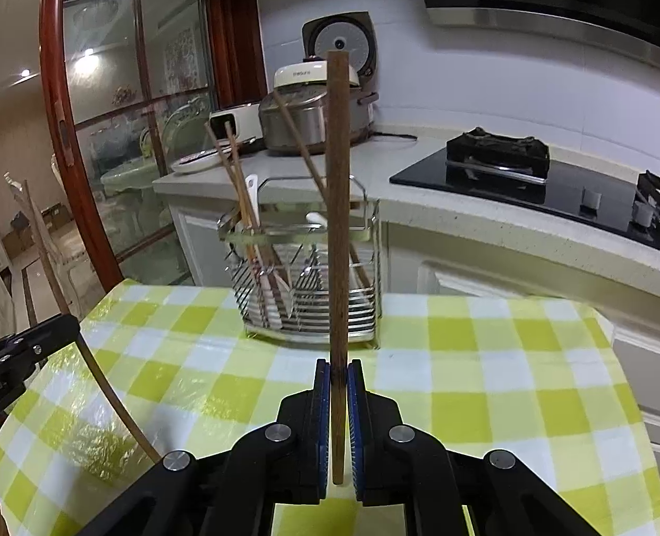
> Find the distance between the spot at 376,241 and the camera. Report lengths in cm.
28.3
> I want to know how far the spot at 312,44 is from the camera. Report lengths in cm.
90.5
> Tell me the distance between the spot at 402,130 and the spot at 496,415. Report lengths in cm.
92.5
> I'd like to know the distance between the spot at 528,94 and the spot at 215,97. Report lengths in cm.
113.4
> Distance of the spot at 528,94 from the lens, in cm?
68.6
